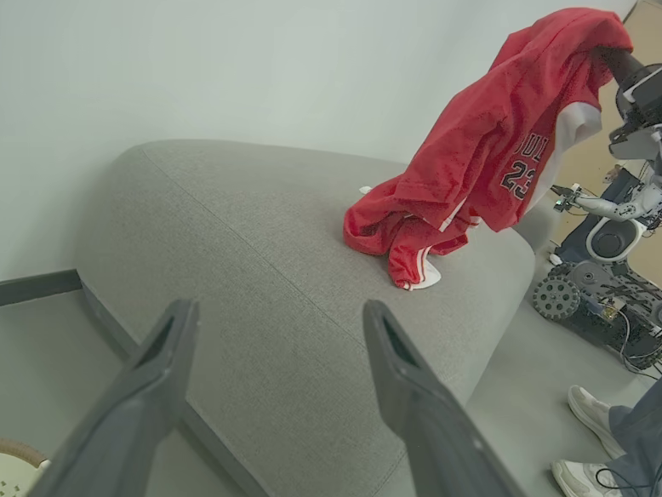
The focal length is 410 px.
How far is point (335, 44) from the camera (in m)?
0.764
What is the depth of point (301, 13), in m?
0.664
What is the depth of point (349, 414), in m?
0.416
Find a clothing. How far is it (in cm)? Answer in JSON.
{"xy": [483, 167], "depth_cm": 41.5}
